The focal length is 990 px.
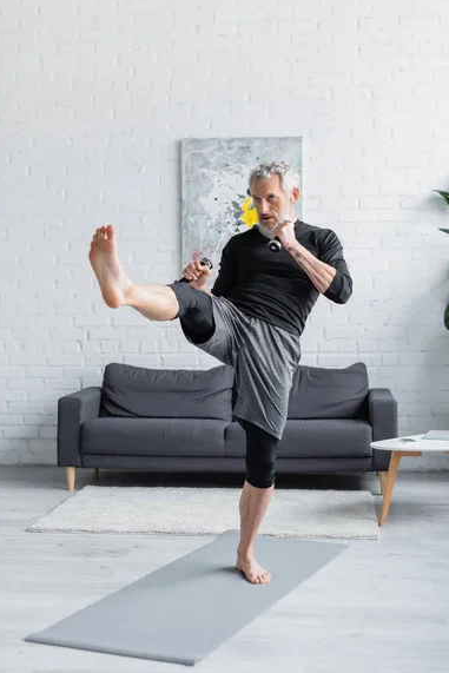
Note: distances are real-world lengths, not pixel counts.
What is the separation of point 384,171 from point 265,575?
3.44m

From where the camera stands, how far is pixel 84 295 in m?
6.64

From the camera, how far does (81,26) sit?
21.6 ft

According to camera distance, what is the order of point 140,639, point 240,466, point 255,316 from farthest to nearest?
1. point 240,466
2. point 255,316
3. point 140,639

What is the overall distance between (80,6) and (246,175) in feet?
5.19

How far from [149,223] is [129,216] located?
0.47 feet

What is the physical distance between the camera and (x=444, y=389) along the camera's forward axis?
649cm

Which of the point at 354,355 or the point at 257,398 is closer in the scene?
the point at 257,398

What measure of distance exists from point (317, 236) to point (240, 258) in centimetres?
30

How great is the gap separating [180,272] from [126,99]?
1202 millimetres

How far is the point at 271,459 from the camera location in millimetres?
3731

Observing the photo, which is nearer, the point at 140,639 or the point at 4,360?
the point at 140,639

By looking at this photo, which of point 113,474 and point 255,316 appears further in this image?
point 113,474

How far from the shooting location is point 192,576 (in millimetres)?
3846

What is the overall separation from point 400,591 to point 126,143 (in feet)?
12.7

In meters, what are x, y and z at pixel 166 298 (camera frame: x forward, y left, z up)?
(3.17, 0.18, 0.12)

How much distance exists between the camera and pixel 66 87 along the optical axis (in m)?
6.60

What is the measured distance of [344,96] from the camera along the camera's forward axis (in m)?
6.44

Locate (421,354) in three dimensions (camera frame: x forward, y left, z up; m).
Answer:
(6.50, -1.29, -0.12)

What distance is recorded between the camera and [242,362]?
3.67 m

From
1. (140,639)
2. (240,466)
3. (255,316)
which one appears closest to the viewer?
(140,639)

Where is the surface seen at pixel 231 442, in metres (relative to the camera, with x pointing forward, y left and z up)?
(5.72, -0.04, -0.61)

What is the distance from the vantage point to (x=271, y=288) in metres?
3.68
